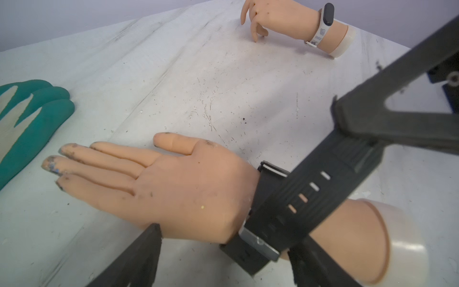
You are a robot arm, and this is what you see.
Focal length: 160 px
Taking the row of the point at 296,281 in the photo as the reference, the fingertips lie above it.
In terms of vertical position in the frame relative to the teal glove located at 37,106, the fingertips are further down.
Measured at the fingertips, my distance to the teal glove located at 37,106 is 252 millimetres.
